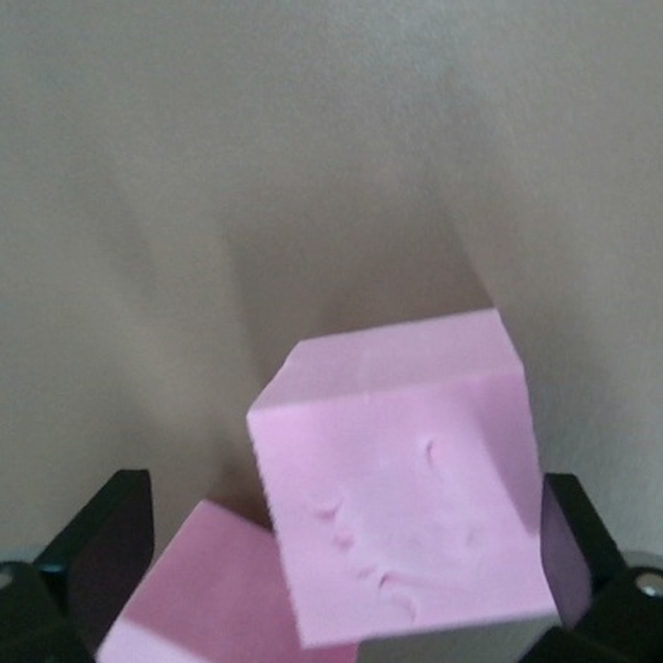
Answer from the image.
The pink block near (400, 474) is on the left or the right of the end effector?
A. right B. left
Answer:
A
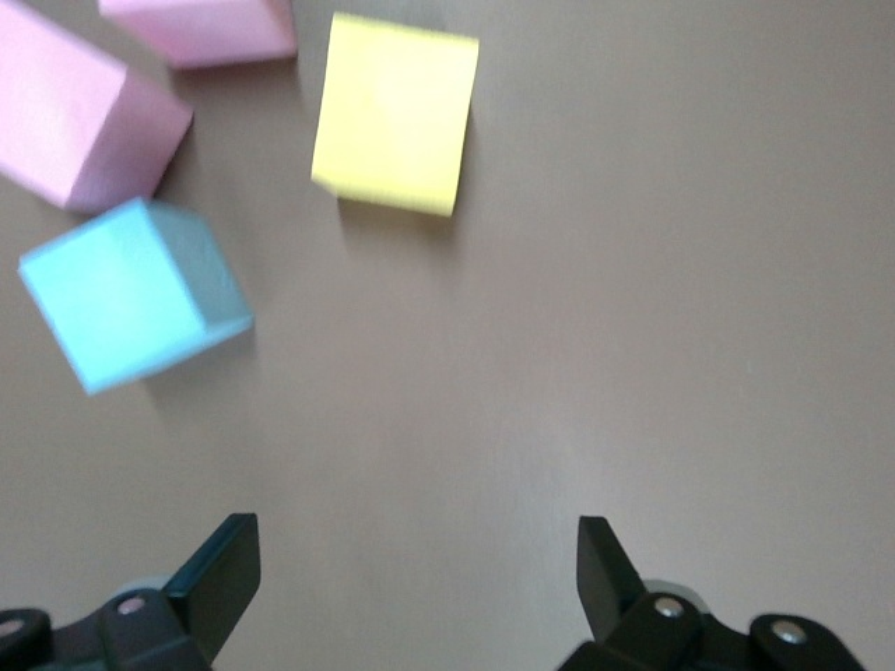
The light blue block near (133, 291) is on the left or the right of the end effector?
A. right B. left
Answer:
B
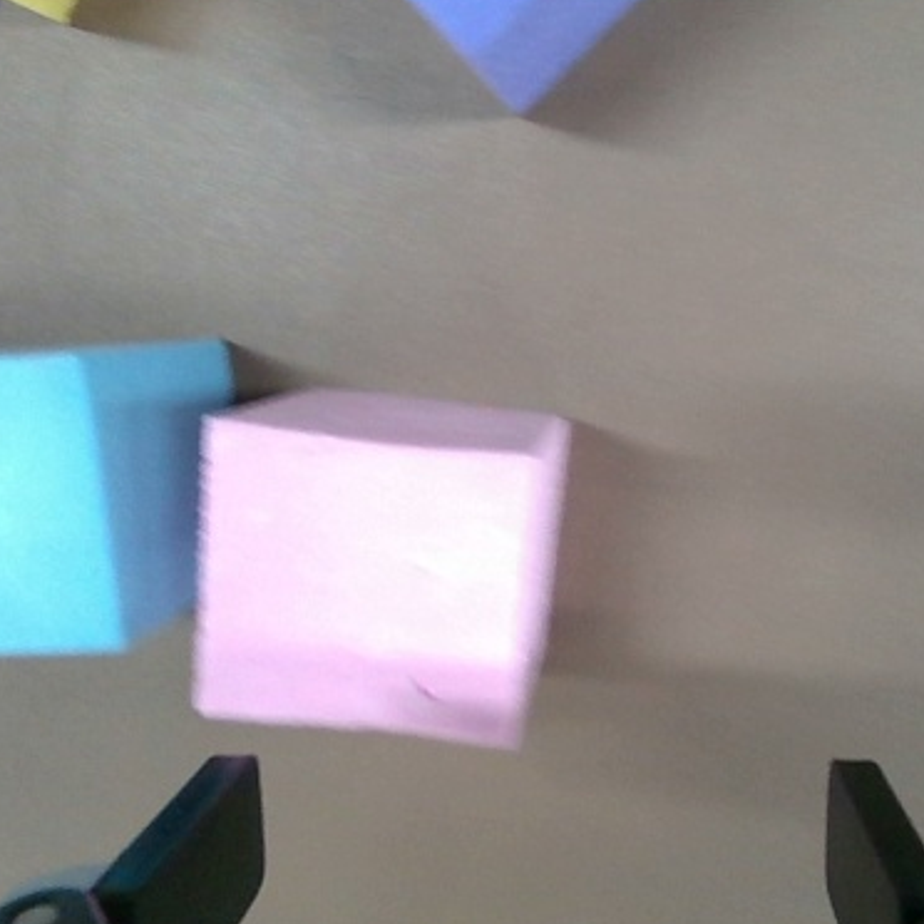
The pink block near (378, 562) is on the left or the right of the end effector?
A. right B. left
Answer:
B
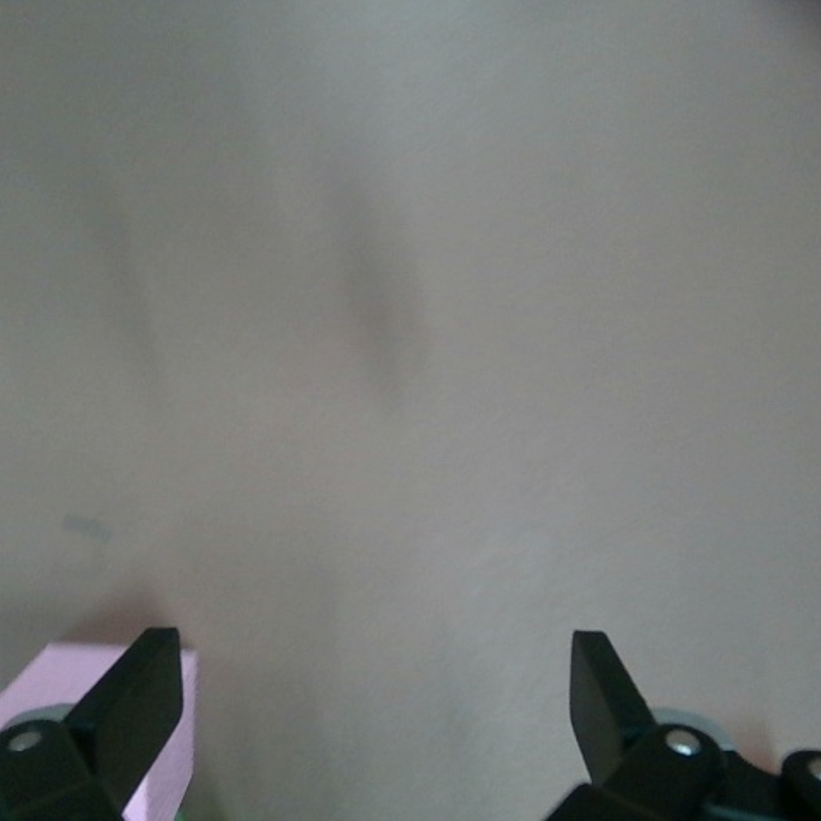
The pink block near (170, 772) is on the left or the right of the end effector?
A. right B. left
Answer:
B
